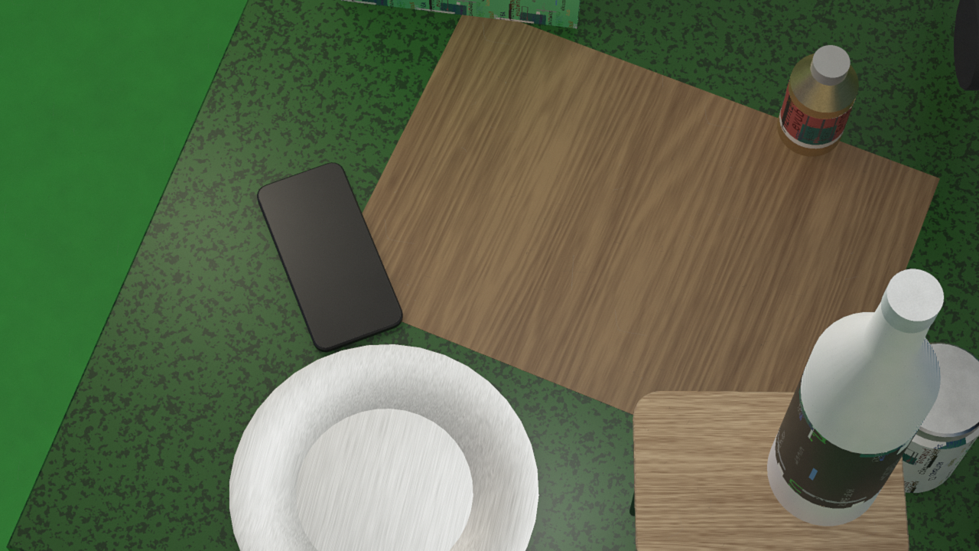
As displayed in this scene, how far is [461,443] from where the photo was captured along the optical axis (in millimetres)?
1578

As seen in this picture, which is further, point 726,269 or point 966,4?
point 726,269

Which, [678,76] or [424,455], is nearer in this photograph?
[424,455]

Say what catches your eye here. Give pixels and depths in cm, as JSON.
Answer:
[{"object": "phone", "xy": [330, 257], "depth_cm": 163.8}]

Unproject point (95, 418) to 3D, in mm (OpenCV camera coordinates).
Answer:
(-316, 115, 1590)

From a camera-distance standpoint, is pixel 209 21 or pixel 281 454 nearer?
pixel 281 454

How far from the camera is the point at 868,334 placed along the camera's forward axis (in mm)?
1094

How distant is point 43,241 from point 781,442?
1.570 meters

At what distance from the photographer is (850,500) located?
1.257 m

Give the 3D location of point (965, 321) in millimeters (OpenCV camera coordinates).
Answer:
(391, 38, 1628)

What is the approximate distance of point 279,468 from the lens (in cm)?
156.5

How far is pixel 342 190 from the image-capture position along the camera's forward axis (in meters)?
1.663

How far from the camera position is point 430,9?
1.740 meters

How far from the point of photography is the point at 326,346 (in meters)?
1.607

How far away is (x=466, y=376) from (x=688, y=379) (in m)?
0.181

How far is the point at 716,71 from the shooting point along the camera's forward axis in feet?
5.645

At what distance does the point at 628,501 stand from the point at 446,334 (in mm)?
202

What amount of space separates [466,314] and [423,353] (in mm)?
54
